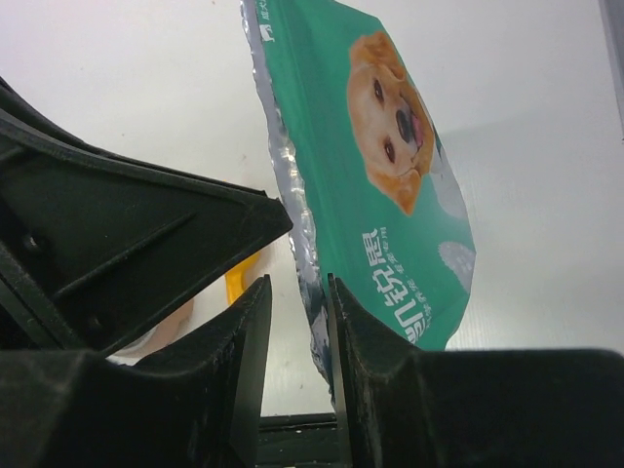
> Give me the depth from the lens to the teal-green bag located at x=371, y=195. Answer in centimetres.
~21.5 centimeters
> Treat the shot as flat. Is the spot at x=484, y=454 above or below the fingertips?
below
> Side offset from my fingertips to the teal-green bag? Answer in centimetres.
right by 3.9 centimeters
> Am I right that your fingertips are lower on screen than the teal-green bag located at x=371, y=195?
yes
